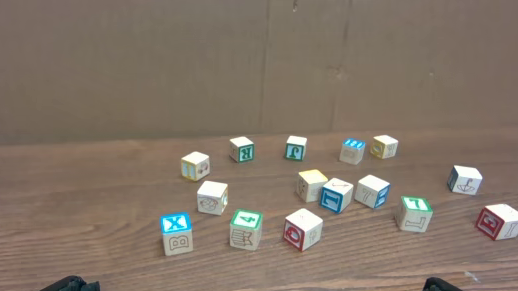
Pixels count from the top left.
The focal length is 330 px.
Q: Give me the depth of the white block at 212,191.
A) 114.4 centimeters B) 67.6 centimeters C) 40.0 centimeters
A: C
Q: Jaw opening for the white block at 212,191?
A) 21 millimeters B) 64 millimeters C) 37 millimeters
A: C
